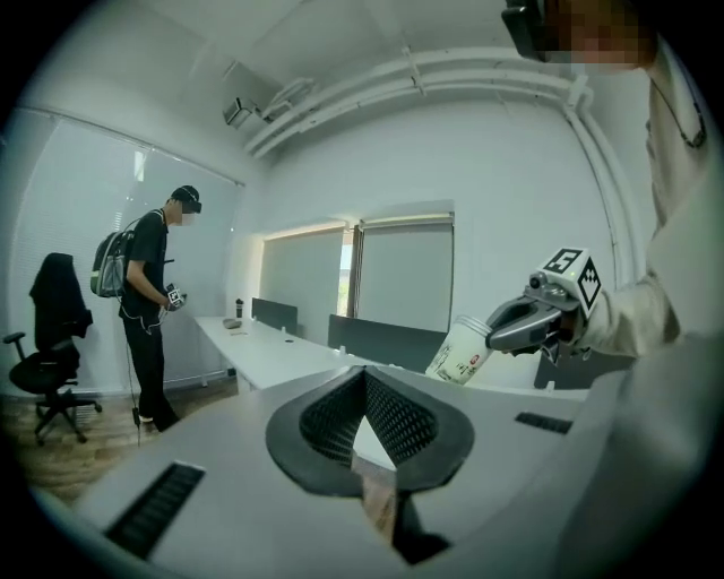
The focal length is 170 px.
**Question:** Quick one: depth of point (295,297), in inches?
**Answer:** Approximately 61 inches.

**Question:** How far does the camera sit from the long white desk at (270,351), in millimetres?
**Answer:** 913 millimetres.

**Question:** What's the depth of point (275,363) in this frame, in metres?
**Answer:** The depth is 0.77 metres.

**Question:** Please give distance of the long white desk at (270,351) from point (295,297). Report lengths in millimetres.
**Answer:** It's about 711 millimetres.

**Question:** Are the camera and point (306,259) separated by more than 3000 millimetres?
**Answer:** nope

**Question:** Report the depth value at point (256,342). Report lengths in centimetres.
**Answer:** I'd say 102 centimetres.

